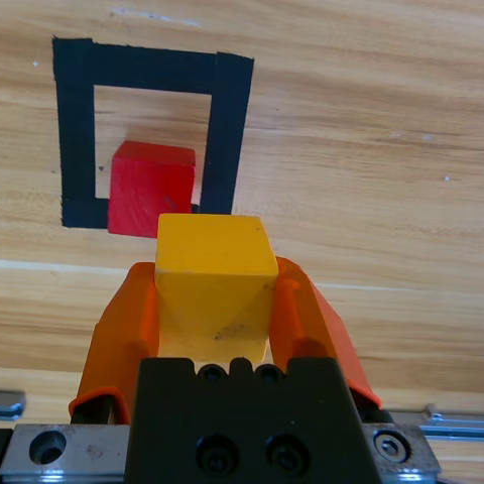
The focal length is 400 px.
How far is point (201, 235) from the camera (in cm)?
13.4
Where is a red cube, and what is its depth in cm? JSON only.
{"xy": [150, 189], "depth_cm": 19.0}
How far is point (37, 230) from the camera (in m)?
0.242
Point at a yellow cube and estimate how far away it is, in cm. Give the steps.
Location: (210, 273)
Endpoints: (156, 288), (273, 288)
Size in the image = 273 - 156 = 117 px
Physical size ≈ 3.7 cm
Depth = focal length * physical size / size in the image = 400 * 3.7 / 117 = 12.6 cm
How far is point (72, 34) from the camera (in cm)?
19.5
